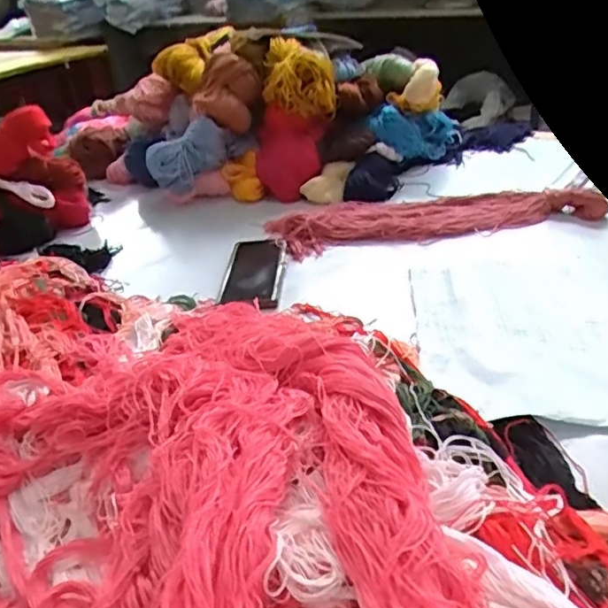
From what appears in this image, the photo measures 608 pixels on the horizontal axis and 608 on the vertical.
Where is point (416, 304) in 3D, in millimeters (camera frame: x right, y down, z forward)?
(126, 0, 663)

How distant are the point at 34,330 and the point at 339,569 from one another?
0.424 metres

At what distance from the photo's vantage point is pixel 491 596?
319 millimetres

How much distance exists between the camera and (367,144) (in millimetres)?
999

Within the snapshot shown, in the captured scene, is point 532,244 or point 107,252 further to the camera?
point 107,252

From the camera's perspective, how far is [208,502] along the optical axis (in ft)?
1.138

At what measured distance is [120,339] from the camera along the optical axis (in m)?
0.603

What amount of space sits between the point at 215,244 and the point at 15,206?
0.305m

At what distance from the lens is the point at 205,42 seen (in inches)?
43.23

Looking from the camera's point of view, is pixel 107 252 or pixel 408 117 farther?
pixel 408 117

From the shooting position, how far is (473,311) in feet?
2.060

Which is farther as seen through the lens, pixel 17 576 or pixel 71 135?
pixel 71 135

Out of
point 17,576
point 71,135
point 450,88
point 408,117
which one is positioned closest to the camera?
point 17,576

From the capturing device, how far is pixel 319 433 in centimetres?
42.3

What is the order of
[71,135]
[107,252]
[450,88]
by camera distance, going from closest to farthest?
[107,252], [71,135], [450,88]

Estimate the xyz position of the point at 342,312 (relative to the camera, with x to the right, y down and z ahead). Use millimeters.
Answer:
(43, 10, 664)

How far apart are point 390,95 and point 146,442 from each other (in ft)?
2.615

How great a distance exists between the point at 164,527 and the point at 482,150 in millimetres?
917

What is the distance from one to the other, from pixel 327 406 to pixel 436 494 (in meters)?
0.095

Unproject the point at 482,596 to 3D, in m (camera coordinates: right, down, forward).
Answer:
(0.096, 0.157, 0.318)

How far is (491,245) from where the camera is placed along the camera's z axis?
773mm

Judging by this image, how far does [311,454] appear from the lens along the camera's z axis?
41.0 cm

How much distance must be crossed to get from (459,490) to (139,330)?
0.345 meters
